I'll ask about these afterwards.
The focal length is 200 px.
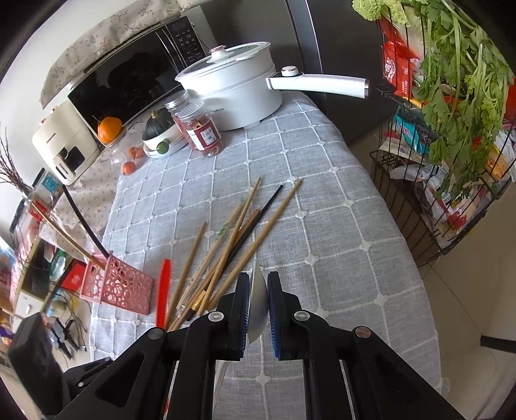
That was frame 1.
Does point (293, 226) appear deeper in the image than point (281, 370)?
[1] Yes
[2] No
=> 1
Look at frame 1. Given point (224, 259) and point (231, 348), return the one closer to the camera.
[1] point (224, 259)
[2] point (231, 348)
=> 2
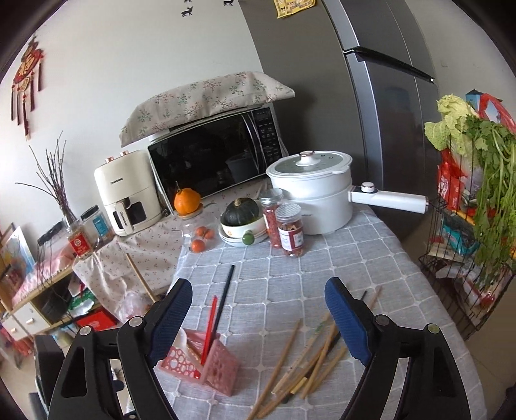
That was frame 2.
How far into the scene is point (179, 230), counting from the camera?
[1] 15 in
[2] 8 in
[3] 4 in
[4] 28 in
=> 4
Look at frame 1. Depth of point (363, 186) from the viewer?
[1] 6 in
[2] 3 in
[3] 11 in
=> 3
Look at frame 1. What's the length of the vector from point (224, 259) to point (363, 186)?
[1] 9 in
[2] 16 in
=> 1
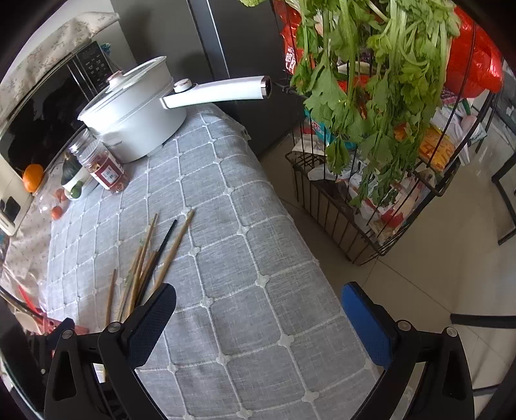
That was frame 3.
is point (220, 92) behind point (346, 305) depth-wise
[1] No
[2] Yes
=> 2
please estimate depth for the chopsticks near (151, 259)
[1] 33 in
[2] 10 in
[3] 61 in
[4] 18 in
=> 2
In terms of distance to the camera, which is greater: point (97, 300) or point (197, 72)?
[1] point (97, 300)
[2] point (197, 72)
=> 2
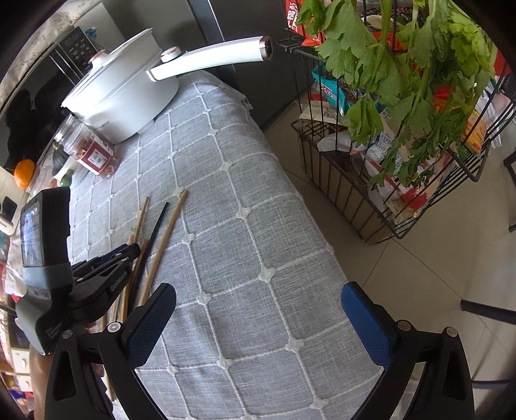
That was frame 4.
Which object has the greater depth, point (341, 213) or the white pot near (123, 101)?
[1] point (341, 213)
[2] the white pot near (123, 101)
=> 1
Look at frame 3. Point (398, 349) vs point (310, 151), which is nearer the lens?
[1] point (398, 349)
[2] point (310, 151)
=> 1
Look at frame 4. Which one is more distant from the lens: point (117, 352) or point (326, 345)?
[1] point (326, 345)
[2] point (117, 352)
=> 1
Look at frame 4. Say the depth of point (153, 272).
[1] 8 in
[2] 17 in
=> 1
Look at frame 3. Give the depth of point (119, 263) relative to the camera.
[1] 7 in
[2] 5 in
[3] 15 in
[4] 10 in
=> 4
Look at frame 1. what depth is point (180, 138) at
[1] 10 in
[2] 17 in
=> 2
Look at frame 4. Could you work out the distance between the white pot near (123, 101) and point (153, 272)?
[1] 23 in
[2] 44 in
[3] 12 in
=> 3
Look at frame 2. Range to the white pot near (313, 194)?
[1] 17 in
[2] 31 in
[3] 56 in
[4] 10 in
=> 1
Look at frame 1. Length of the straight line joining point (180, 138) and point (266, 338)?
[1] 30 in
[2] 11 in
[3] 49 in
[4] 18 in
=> 4
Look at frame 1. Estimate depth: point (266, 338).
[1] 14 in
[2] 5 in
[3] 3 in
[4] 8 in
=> 4
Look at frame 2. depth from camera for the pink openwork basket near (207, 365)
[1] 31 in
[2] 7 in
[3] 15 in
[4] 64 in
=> 2
